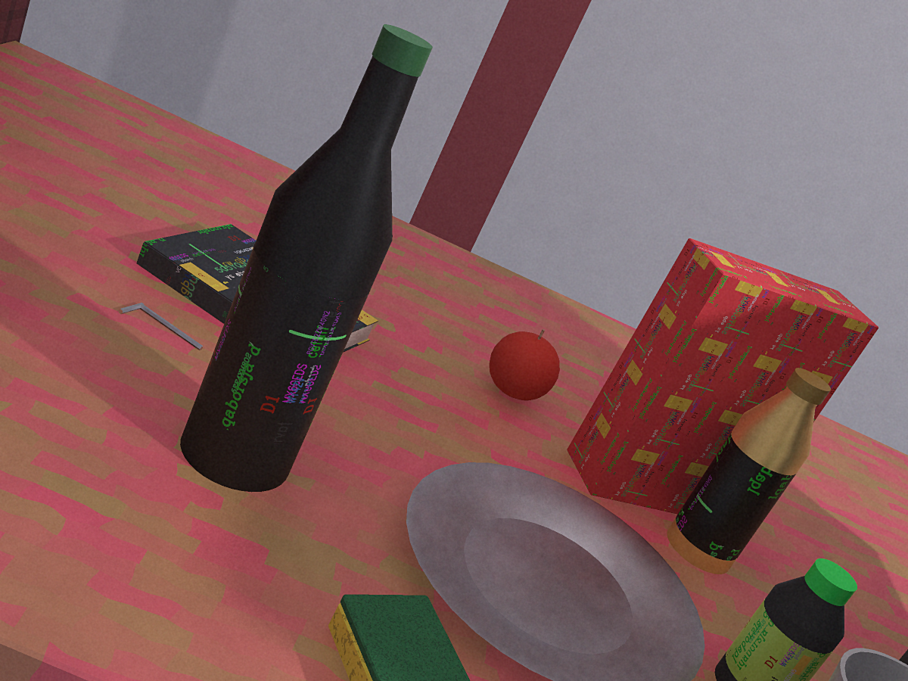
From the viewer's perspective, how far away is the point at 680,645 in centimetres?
70.1

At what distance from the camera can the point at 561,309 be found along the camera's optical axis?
3.955 feet

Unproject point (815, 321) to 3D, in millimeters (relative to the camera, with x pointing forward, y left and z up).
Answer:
(813, -285, 15)

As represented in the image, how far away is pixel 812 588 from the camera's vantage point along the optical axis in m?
0.667

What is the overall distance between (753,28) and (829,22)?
200 millimetres

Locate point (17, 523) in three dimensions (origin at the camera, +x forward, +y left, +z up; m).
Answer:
(0.561, 0.238, -0.100)

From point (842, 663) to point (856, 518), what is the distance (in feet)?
1.594

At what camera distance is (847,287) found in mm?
3061

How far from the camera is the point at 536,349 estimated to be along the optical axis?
0.921 meters

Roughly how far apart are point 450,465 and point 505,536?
6.7 cm

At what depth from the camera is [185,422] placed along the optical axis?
705mm

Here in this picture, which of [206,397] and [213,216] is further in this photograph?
[213,216]

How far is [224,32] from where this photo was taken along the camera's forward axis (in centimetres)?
309.2

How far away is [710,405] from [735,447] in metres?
0.047

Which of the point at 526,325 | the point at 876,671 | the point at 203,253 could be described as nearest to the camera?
the point at 876,671

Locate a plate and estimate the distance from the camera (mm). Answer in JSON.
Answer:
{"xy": [552, 576], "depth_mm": 724}

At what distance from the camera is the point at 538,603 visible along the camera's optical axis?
2.267 ft

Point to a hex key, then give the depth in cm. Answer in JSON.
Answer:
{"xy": [162, 321], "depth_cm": 80.0}

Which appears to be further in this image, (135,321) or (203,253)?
(203,253)
